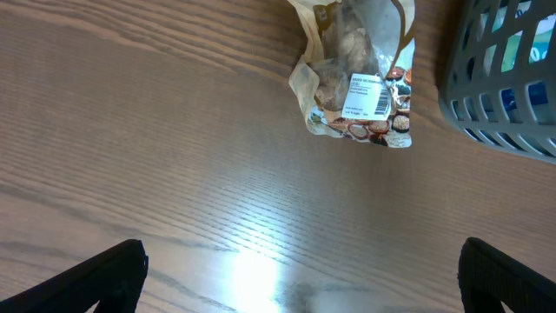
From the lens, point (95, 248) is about 12 inches away.
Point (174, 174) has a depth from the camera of 12 inches.
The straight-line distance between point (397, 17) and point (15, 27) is 15 inches.
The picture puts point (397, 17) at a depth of 10 inches.
